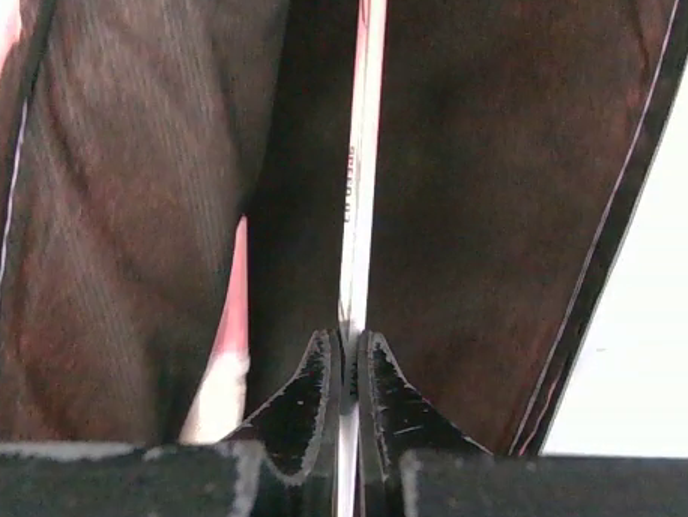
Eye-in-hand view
Along the depth axis, the surface at (292, 96) lies beyond the surface at (152, 242) by 4.6 cm.
The distance between the lens and the surface at (645, 411) is 22.4 cm.
Seen from the camera, the surface at (497, 340) lies at a depth of 20.8 cm.
The surface at (467, 347) lies at roughly 20.8 cm from the camera.
The camera is separated from the surface at (343, 80) by 21.7 cm.
